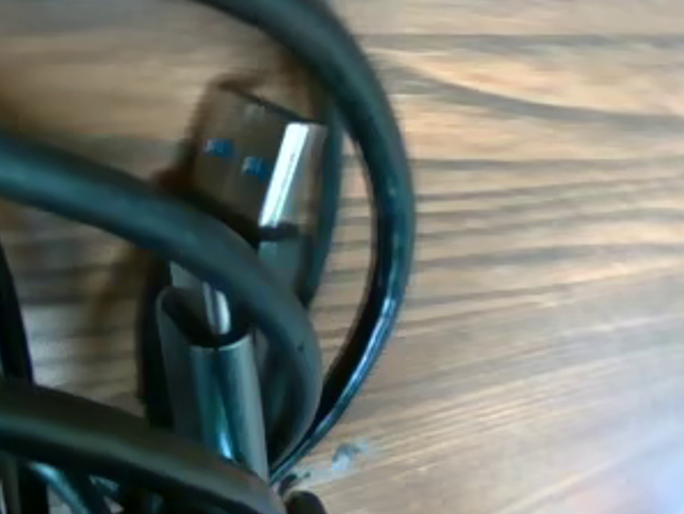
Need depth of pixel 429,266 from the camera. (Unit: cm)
13.3 centimeters
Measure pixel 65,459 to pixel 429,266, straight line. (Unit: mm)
83 millimeters
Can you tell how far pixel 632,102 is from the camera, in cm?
13.0 centimeters
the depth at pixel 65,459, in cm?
6.1 centimeters
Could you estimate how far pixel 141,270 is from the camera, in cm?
9.8 centimeters
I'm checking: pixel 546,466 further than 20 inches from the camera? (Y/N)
N
